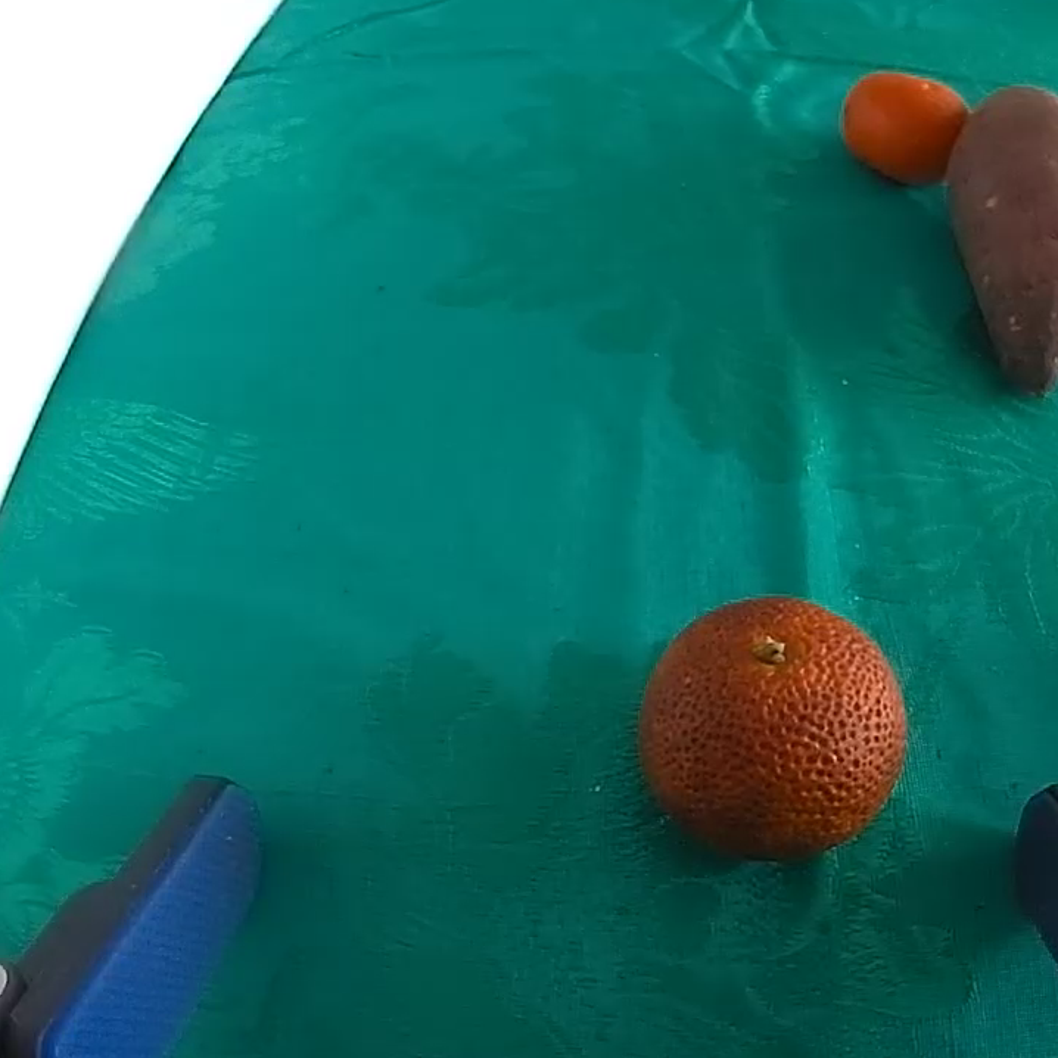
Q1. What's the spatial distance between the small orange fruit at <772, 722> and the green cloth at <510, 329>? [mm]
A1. That's roughly 105 mm.

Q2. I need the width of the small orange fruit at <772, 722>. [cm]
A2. 3.1 cm or so.

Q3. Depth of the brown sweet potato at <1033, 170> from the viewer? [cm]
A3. It's 15.8 cm away.

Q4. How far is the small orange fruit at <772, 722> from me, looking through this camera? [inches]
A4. I'd say 3.8 in.

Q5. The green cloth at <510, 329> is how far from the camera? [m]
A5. Looks like 0.174 m.

